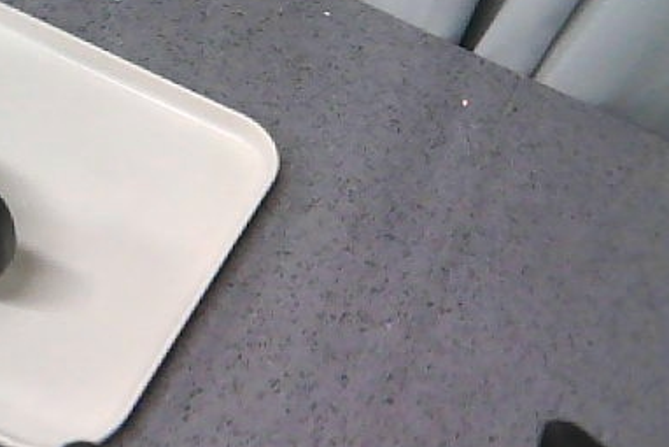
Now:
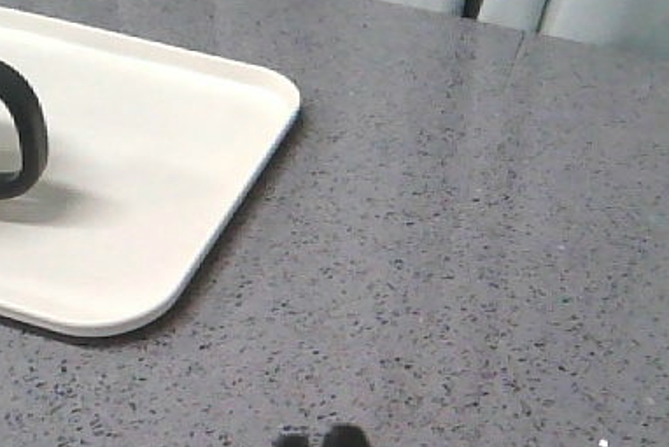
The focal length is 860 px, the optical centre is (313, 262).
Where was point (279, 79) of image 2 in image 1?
[259, 133]
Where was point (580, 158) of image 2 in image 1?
[539, 258]
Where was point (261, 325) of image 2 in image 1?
[205, 446]
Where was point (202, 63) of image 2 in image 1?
[185, 97]
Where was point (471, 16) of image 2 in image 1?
[471, 48]
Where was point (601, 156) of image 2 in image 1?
[560, 258]
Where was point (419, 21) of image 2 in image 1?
[415, 49]
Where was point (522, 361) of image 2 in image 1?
out of view
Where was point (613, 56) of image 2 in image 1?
[599, 122]
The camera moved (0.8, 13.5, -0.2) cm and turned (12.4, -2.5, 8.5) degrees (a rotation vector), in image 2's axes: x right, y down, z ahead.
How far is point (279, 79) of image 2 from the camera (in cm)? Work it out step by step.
In image 1: (259, 133)
Lens distortion: small
With the camera's turn undone = (259, 133) rotated by (-12.4, 2.5, -8.5) degrees = (292, 326)
Parallax in y = 326 - 79 = 247 px
Pixels from centre = 326 - 262 = 64 px
Depth = (focal length * move down - pixels from centre * move ahead) / parallax = (860 * 13.5 - 64 * (-0.2)) / 247 = (11610 - (-12.8)) / 247 = 11622.8 / 247 = 47.1 cm
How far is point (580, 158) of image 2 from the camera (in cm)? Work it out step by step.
In image 1: (539, 258)
Lens distortion: small
With the camera's turn undone = (539, 258) rotated by (-12.4, 2.5, -8.5) degrees = (595, 410)
Parallax in y = 410 - 158 = 252 px
Pixels from centre = 410 - 262 = 148 px
Depth = (focal length * move down - pixels from centre * move ahead) / parallax = (860 * 13.5 - 148 * (-0.2)) / 252 = (11610 - (-29.6)) / 252 = 11639.6 / 252 = 46.2 cm
